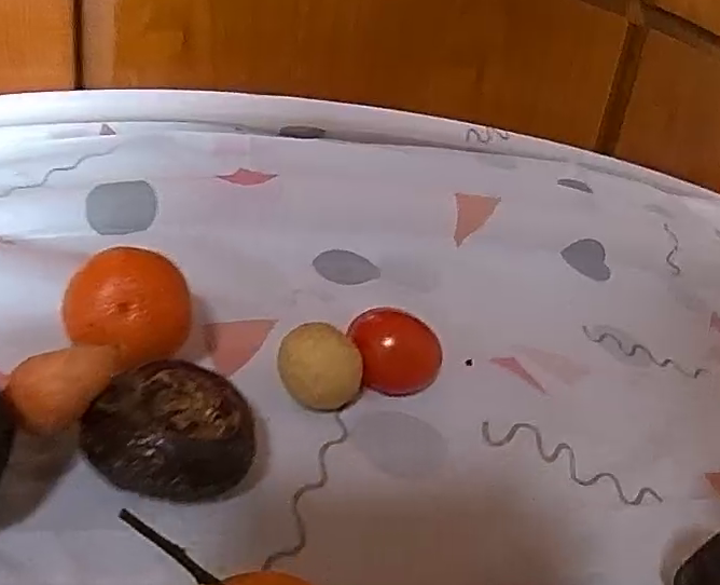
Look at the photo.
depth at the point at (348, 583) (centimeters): 14.0
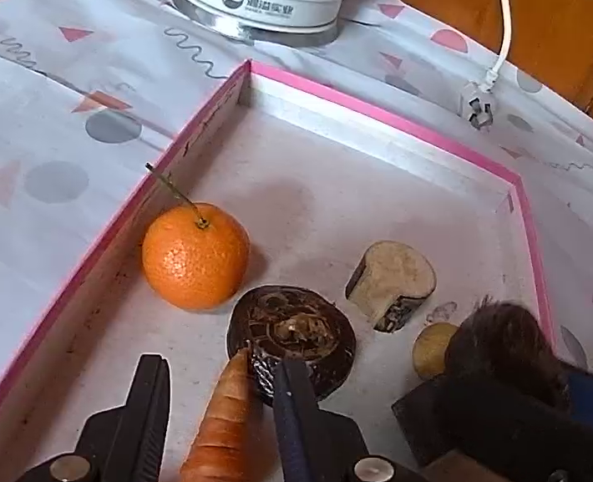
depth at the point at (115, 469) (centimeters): 7.5
